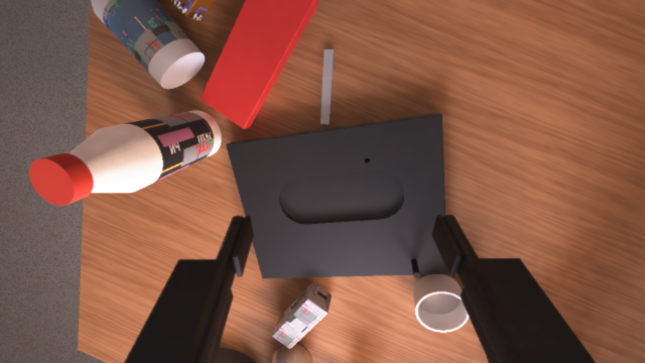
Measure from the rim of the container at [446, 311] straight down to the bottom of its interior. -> 2.3 cm.
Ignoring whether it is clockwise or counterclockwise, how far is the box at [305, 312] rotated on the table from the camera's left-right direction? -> 54 deg.
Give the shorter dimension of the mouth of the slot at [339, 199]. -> 5.3 cm.
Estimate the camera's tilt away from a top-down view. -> 22 deg.
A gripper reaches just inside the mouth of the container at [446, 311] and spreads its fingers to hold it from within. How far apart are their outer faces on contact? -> 4.9 cm.
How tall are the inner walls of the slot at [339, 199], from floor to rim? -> 0.5 cm.
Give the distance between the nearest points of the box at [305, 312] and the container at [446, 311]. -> 9.7 cm.
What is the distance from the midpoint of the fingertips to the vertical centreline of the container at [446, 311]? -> 18.7 cm.
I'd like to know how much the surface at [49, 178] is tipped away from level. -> 0 deg.
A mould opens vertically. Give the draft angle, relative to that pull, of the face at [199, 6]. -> 1 deg.
